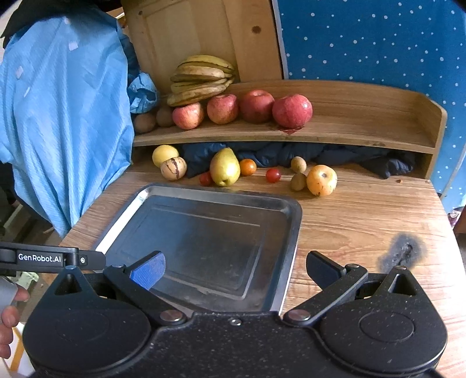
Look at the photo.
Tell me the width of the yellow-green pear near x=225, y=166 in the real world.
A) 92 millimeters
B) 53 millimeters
B
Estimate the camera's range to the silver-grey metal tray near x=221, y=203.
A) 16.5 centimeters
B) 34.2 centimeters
B
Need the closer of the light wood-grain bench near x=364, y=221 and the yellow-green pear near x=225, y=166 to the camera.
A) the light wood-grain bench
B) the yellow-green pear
A
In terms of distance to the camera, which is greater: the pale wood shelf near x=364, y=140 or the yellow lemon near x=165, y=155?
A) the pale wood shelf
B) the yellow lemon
B
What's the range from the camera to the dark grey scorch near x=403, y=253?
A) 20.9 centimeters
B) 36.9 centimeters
A
